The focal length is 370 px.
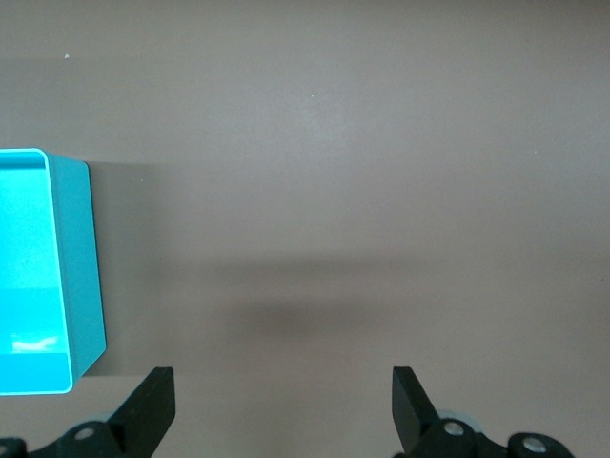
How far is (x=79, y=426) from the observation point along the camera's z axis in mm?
105

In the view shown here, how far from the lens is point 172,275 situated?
0.57 meters

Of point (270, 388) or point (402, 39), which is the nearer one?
point (402, 39)

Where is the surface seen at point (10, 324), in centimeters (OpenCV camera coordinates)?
(-47.0, 14.5, 57.8)

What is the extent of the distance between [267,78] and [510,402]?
0.64 meters

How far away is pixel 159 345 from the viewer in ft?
1.94

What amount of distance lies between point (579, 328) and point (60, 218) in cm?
78.3

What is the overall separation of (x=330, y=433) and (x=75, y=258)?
0.48m

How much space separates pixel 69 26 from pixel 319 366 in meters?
0.63

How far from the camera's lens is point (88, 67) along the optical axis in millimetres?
526

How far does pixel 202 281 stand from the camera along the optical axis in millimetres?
575

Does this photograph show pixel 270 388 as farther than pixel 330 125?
Yes

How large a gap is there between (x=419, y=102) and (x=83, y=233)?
520mm

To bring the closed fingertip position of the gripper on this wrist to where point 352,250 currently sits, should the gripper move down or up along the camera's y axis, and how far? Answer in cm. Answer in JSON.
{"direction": "up", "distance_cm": 3.6}

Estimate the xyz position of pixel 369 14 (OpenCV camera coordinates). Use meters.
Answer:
(0.087, -0.308, 0.518)

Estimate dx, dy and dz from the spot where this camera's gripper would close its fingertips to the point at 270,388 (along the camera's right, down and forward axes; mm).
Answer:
(-51, 192, 438)

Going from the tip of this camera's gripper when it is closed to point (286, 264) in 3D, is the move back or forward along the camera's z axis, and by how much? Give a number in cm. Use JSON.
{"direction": "forward", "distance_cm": 40.7}

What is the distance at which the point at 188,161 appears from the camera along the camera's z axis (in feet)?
1.79

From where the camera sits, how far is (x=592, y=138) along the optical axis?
0.55 m

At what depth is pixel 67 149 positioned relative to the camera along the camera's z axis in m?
0.54

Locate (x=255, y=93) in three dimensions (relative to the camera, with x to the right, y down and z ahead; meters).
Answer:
(-0.075, -0.201, 0.533)

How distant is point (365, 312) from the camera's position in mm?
583

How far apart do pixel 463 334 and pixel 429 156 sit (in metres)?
0.29

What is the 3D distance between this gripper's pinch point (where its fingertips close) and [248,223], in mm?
412
